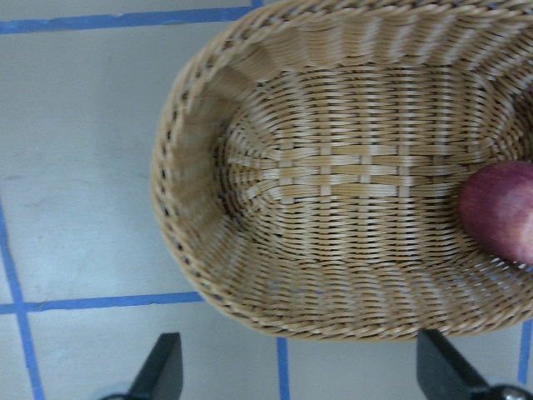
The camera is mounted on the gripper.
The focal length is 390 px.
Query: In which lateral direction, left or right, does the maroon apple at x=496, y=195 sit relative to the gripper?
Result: right
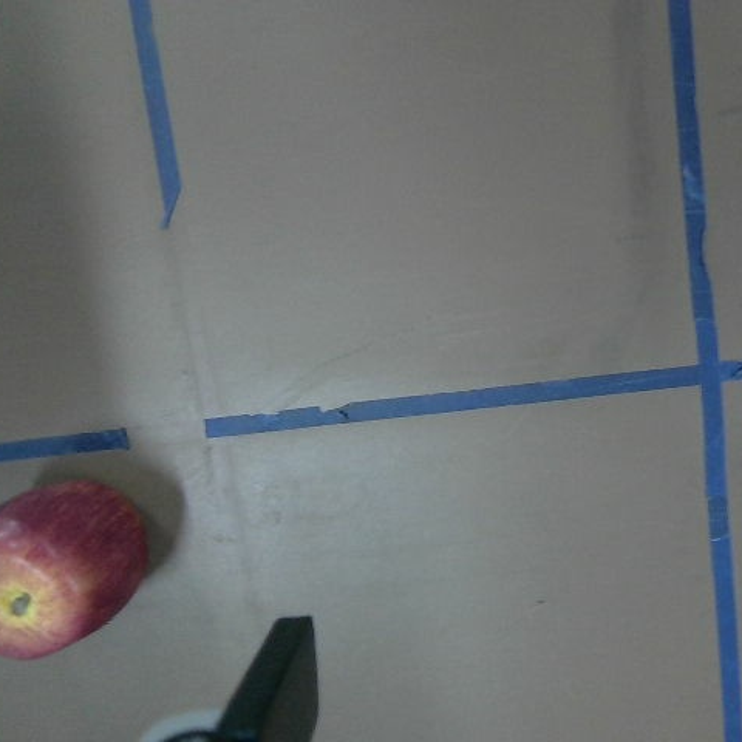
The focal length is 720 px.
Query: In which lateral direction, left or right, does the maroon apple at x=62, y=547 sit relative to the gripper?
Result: left
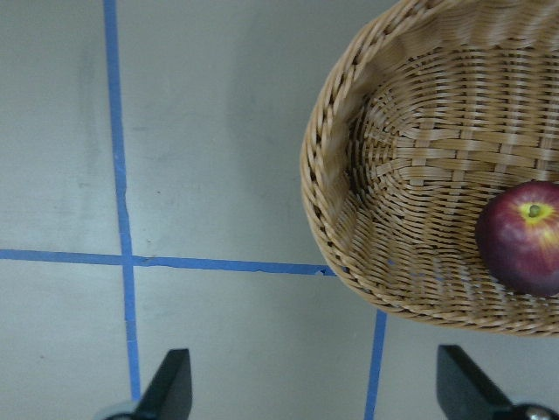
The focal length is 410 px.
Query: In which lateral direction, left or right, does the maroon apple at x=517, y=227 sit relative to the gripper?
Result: right
